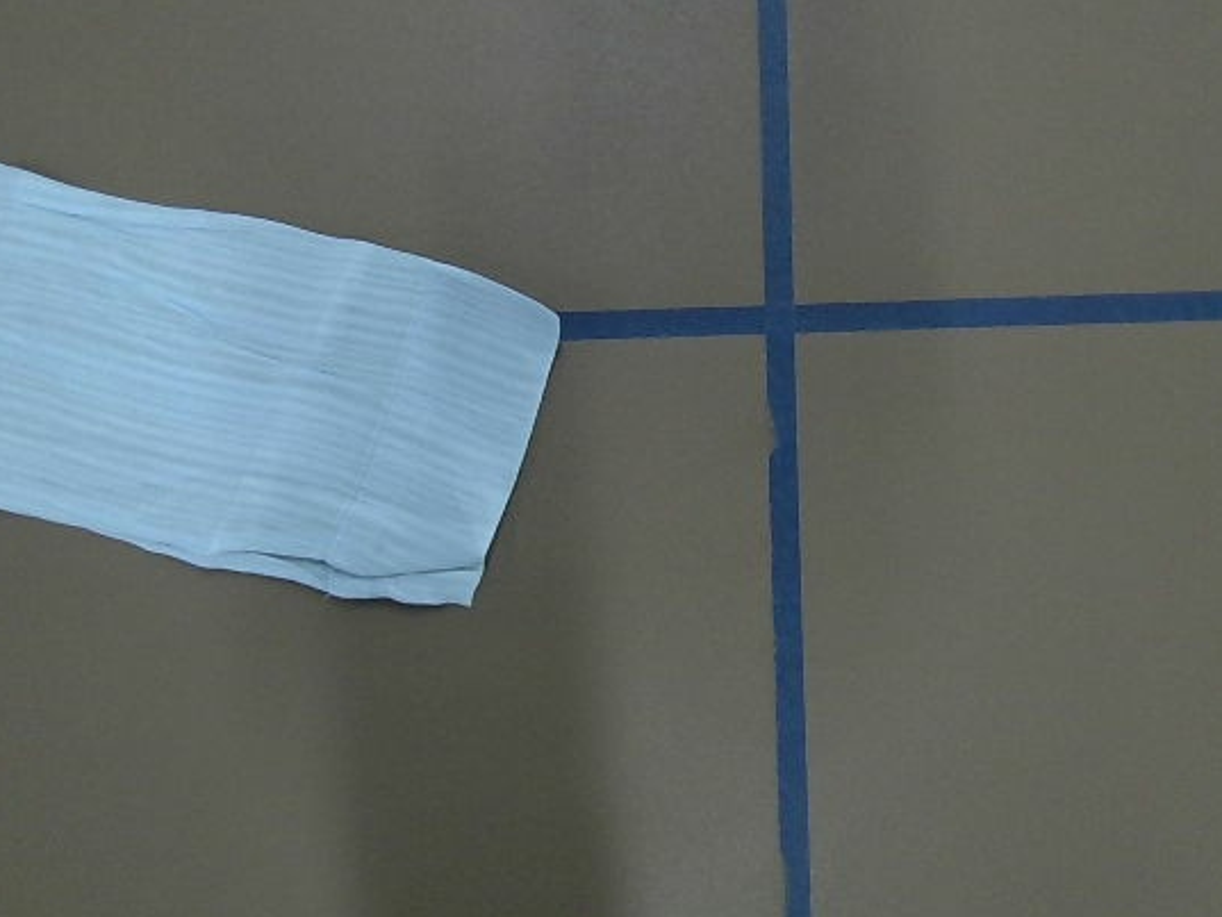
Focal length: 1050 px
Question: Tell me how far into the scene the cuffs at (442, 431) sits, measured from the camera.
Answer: 36.2 centimeters

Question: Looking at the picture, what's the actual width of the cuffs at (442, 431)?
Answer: 5.1 centimeters

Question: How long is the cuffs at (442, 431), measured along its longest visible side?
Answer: 11.1 centimeters

